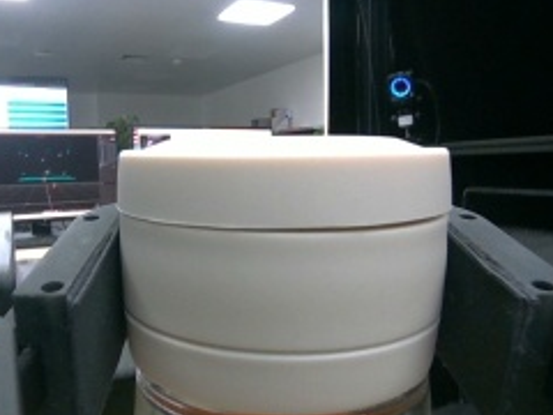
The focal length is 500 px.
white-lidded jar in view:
true
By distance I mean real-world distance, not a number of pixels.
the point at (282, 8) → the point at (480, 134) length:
3.6 metres
